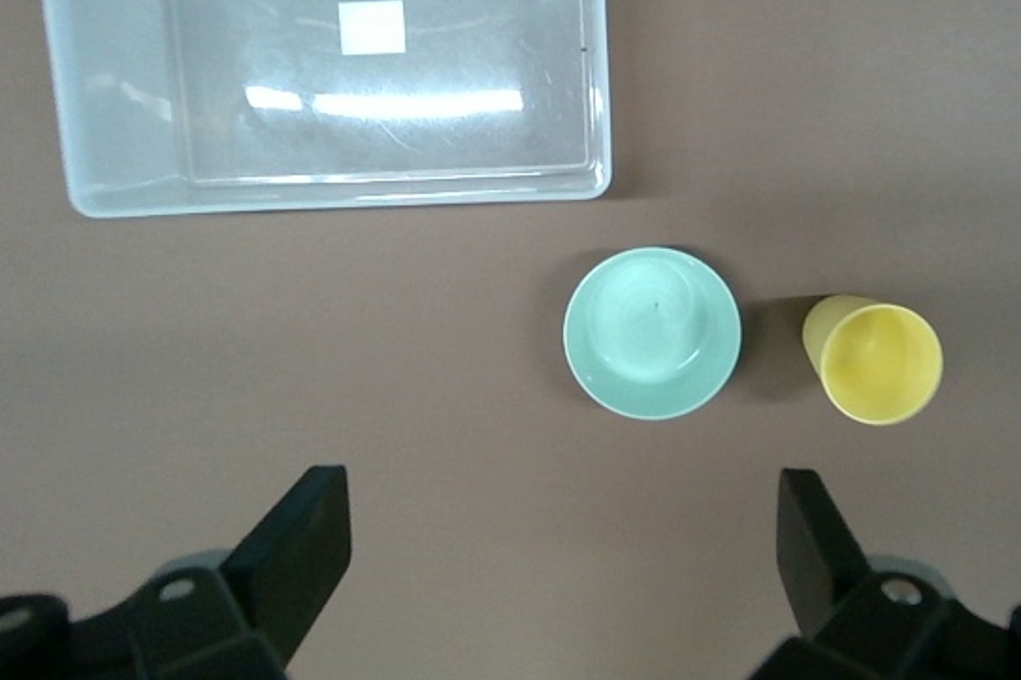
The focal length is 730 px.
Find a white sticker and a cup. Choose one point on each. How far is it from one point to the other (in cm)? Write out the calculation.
White sticker: pixel (370, 25), depth ≈ 50.8 cm
Cup: pixel (873, 351), depth ≈ 51.9 cm
Difference across the image ≈ 42.3 cm
Depth difference = 51.9 - 50.8 = 1.1 cm
Total distance = √(difference across the image² + depth difference²) = √(42.3² + 1.1²) = 42.3 cm
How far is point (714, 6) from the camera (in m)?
0.507
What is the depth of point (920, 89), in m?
0.514
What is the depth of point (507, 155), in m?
0.521
